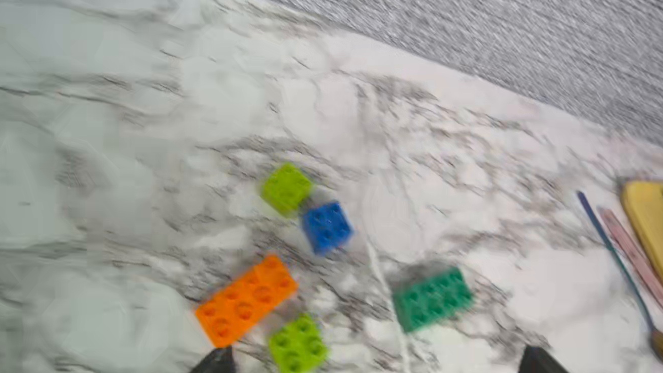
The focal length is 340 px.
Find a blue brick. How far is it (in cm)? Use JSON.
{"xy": [326, 225], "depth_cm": 27.5}
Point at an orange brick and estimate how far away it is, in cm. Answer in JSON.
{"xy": [248, 298], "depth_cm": 23.8}
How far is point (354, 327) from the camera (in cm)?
26.3
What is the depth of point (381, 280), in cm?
28.8
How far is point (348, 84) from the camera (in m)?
0.387
